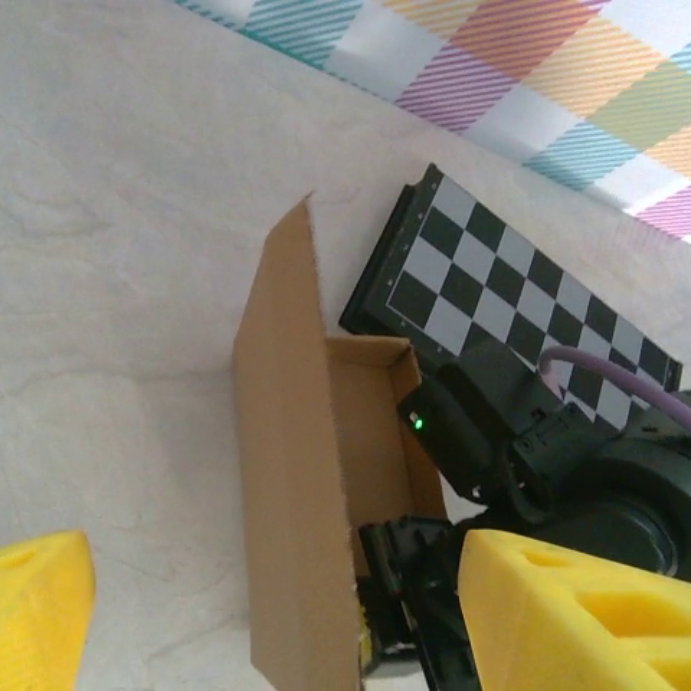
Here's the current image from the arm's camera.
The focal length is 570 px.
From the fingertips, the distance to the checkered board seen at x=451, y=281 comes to 44.7cm.
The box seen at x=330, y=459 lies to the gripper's right.
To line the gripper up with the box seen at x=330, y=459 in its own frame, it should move 2.3cm right and 6.9cm down.
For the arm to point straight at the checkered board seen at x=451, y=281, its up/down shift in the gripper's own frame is 9.5cm down.
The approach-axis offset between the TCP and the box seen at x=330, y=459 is 11.7cm.
